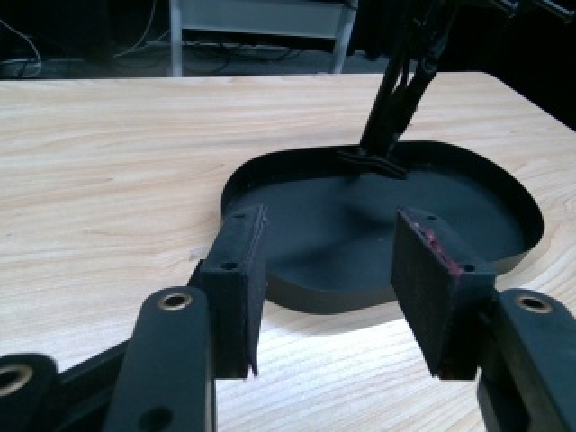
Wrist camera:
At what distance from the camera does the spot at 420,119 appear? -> Approximately 19.8 inches
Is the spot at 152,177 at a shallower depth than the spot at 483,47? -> Yes
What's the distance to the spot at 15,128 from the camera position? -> Approximately 14.2 inches
